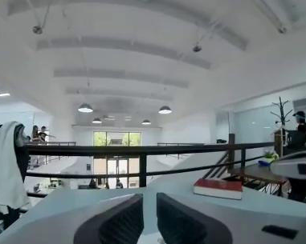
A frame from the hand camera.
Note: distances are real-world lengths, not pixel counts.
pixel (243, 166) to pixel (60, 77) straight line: 5.63 m
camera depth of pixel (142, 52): 3.25 m
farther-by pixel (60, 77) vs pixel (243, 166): 2.47 m
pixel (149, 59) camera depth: 3.76 m
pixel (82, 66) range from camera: 3.72 m
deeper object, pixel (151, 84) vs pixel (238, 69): pixel (151, 84)
